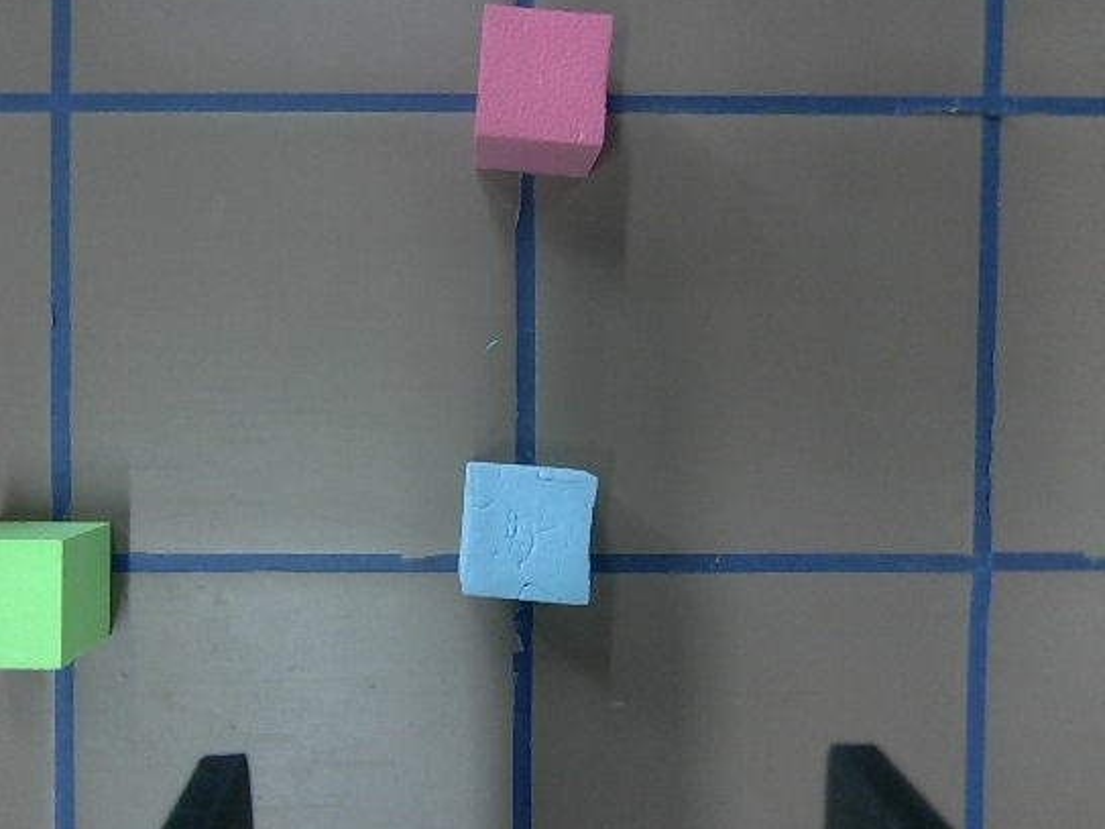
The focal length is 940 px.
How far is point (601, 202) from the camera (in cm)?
49.0
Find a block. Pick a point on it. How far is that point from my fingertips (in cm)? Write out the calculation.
Where the fingertips would meet: pixel (532, 770), depth ≈ 16.0 cm
Block: pixel (542, 82), depth ≈ 42.7 cm
Forward = object depth − fingertip depth = 42.7 − 16.0 = 26.7 cm
Right of the fingertips ≈ 2.5 cm
Down from the fingertips ≈ -21.5 cm
Total distance = √(forward² + right² + down²) = √(26.7² + 2.5² + (-21.5)²) = 34.4 cm
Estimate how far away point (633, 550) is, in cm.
49.4
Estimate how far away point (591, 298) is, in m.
0.491
